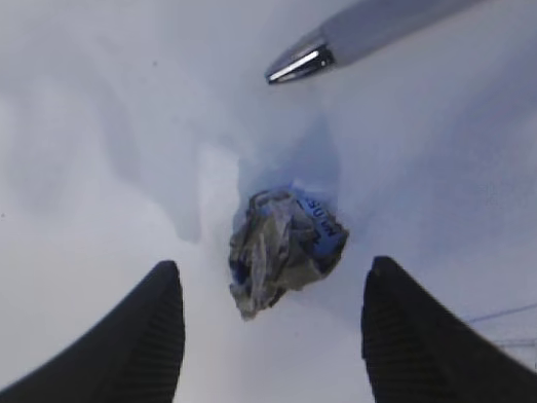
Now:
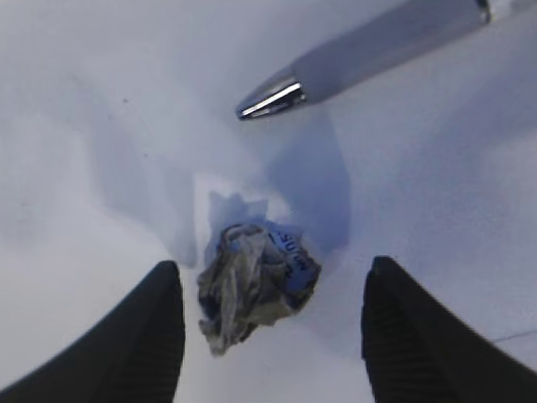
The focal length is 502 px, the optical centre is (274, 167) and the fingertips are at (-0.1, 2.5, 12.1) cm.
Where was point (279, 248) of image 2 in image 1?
[307, 214]
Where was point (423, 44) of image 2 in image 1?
[454, 3]
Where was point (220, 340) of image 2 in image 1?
[251, 303]
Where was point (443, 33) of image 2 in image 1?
out of view
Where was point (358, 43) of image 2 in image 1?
[388, 4]
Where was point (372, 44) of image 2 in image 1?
[401, 4]
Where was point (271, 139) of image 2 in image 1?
[298, 104]
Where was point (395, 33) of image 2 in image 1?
out of view
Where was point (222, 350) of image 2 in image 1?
[252, 313]
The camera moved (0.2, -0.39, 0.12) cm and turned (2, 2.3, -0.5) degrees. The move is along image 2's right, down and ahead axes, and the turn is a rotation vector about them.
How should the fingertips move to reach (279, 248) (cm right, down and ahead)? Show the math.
Same point in image 1: (307, 214)
Lens distortion: small
Without the rotation = (307, 214) rotated by (-2, -2.3, 0.5) degrees = (286, 232)
Shift in y = 232 − 248 = -16 px
Pixels from centre = 232 − 167 = 65 px
Depth = (focal length × move down − pixels from centre × move ahead) ÷ shift = (502 × (-0.39) − 65 × 0.12) ÷ (-16) = (-195.78 − 7.8) ÷ (-16) = -203.58 ÷ (-16) = 12.7 cm
Right of the camera = (x − centre x) × depth ÷ focal length = (279 − 274) × 12.7 ÷ 502 = 0.1 cm
Down from the camera = (y − centre y) × depth ÷ focal length = (248 − 167) × 12.7 ÷ 502 = 2.0 cm
From the fingertips = (right, down, depth) − fingertips = (0.1, 2.0, 12.7) − (-0.1, 2.5, 12.1) = (0.2, -0.5, 0.6) cm
If I closed now, would that point be between the fingertips? maybe
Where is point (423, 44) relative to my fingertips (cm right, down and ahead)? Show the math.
Same point in image 1: (454, 3)
Lens distortion: small
Without the rotation = (454, 3) rotated by (-2, -2.3, 0.5) degrees = (431, 26)
Shift in y = 26 − 44 = -18 px
Pixels from centre = 26 − 167 = -141 px
Depth = (focal length × move down − pixels from centre × move ahead) ÷ shift = (502 × (-0.39) − (-141) × 0.12) ÷ (-18) = (-195.78 − (-16.92)) ÷ (-18) = -178.86 ÷ (-18) = 9.9 cm
Right of the camera = (x − centre x) × depth ÷ focal length = (423 − 274) × 9.9 ÷ 502 = 2.9 cm
Down from the camera = (y − centre y) × depth ÷ focal length = (44 − 167) × 9.9 ÷ 502 = -2.4 cm
From the fingertips = (right, down, depth) − fingertips = (2.9, -2.4, 9.9) − (-0.1, 2.5, 12.1) = (3.0, -4.9, -2.2) cm
If I closed now, would that point be between the fingertips? no
